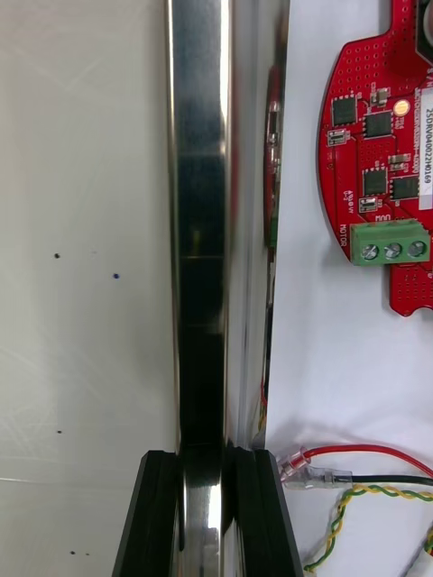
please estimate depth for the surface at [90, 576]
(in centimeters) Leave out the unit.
25.6
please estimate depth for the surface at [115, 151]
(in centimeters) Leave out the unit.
18.0
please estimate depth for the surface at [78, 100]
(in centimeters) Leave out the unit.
17.5
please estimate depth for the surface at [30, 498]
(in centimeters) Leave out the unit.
23.9
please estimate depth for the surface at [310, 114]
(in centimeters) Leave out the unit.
17.7
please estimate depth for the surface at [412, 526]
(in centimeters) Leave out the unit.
22.6
